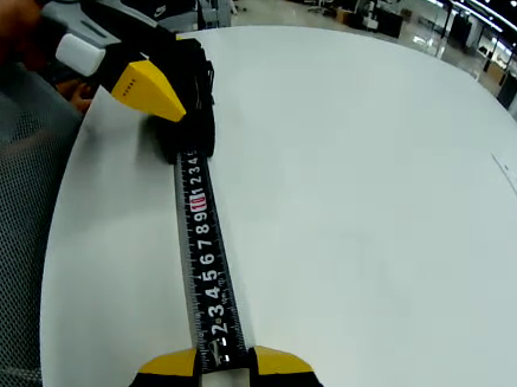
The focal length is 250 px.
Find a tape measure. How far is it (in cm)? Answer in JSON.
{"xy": [212, 302], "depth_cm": 12.5}
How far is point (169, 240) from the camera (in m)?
0.162
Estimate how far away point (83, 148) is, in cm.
22.0
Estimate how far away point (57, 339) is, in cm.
12.9
